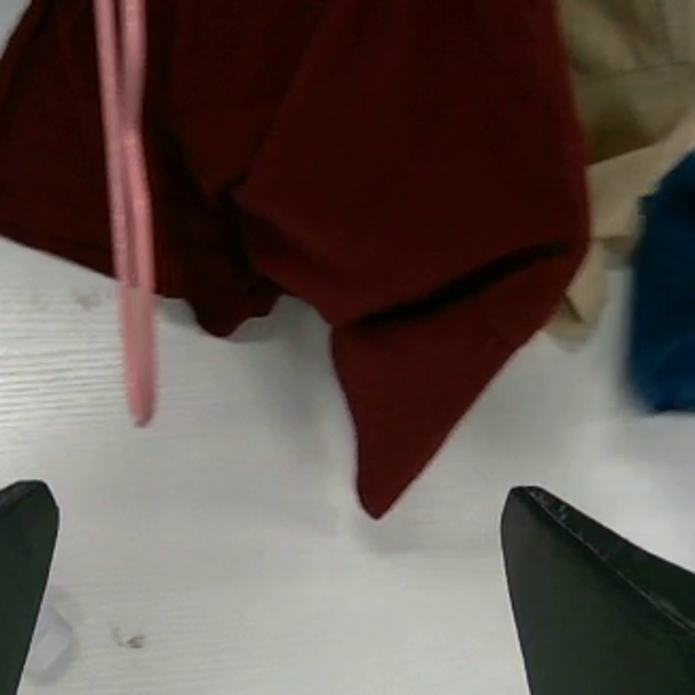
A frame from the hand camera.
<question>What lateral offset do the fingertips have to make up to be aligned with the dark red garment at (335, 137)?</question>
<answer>Right: 1.5 cm</answer>
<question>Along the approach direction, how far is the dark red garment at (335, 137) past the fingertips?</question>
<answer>17.8 cm</answer>
